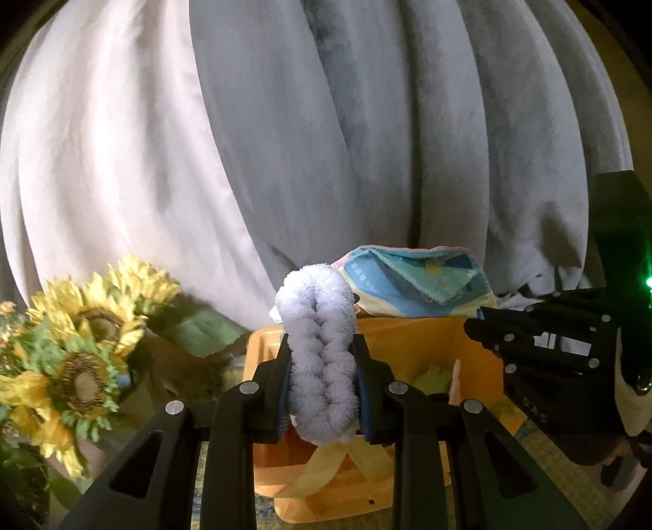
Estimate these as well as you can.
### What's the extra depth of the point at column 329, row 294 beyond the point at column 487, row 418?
5.8 cm.

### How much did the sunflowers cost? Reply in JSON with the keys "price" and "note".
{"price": null, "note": "The photo can't show what the sunflowers cost."}

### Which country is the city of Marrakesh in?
Marrakesh is in Morocco.

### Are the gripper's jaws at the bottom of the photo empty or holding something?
Holding something

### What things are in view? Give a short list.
Sunflowers, fluffy item, orange container, patterned cloth, grey and white fabric, robot arms

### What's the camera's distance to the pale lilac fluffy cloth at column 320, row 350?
10.1 cm.

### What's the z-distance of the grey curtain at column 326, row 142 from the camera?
21.4 cm.

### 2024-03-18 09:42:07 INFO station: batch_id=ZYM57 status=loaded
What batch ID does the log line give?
The batch ID in the log line is ZYM57.

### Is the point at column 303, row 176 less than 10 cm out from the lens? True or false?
False.

